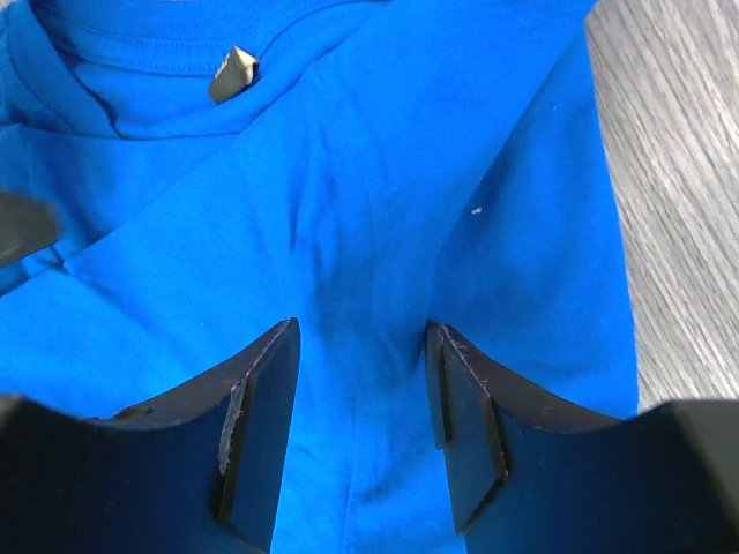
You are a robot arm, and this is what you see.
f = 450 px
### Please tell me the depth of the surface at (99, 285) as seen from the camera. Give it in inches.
approx. 6.7 inches

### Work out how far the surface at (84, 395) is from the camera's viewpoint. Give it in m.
approx. 0.179 meters

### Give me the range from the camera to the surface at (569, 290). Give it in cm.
approx. 14.3 centimeters

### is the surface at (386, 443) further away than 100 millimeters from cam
yep

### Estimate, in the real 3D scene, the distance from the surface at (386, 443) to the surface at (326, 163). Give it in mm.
approx. 101 millimeters

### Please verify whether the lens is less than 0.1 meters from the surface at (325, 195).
nope

